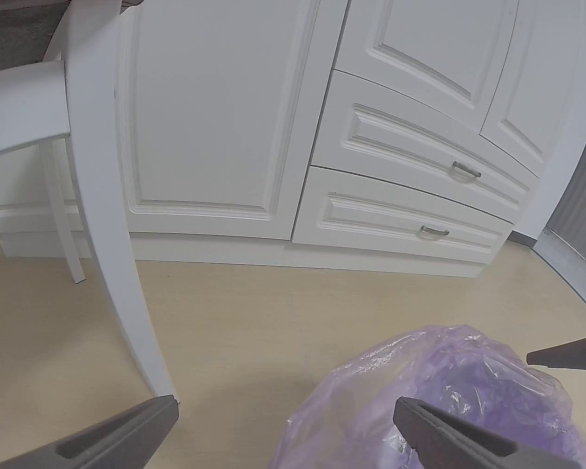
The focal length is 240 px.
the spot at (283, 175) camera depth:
47.9 cm.
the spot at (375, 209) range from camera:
55.7 cm.
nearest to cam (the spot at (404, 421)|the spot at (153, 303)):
The spot at (404, 421).
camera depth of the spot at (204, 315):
42.5 cm.
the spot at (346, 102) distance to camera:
42.2 cm.
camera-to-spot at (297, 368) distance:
36.8 cm.
